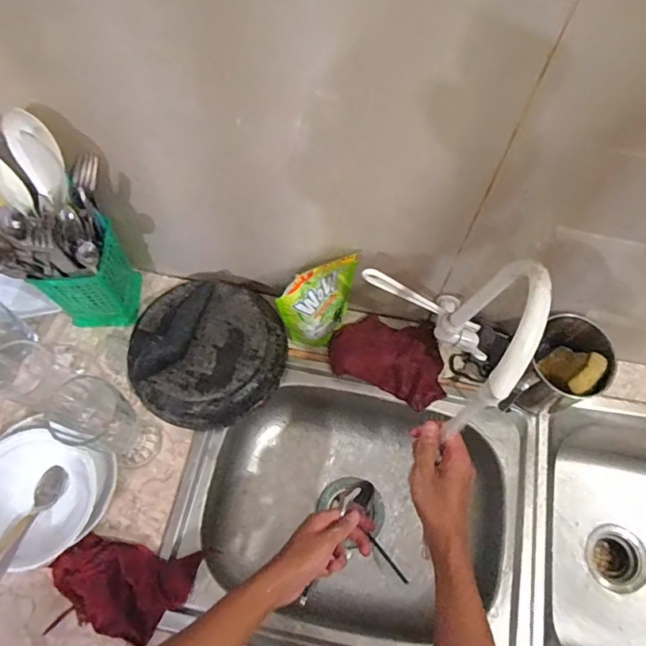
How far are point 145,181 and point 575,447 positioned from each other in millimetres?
806

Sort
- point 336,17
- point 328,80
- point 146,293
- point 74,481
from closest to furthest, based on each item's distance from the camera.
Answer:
point 336,17, point 328,80, point 74,481, point 146,293

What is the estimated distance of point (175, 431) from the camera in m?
0.730

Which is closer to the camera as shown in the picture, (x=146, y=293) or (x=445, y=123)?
(x=445, y=123)

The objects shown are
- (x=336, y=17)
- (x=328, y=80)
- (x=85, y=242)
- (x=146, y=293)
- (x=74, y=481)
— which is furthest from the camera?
(x=146, y=293)

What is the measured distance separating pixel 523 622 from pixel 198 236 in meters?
0.719

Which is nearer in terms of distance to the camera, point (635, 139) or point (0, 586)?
point (635, 139)

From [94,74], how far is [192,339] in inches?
13.44

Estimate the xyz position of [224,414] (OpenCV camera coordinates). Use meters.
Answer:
(-0.139, 0.130, 0.707)

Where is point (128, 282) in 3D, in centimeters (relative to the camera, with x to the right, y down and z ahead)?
(-30.1, -6.1, 79.1)

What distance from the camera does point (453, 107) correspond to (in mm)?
477

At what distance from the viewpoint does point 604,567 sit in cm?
90.4

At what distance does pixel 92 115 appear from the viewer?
2.164 feet

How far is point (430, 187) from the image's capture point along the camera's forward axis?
0.561 m

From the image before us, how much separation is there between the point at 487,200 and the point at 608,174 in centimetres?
11.6

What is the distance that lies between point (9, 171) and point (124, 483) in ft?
1.383

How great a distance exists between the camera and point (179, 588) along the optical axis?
0.644 meters

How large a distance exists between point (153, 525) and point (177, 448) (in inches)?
4.27

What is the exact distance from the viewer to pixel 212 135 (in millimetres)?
678

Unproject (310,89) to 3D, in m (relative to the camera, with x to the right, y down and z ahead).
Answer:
(-0.012, -0.220, 0.492)

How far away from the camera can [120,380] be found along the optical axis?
0.764 m

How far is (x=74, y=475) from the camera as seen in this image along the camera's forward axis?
2.230ft

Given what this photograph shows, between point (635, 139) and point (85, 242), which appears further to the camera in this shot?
point (85, 242)
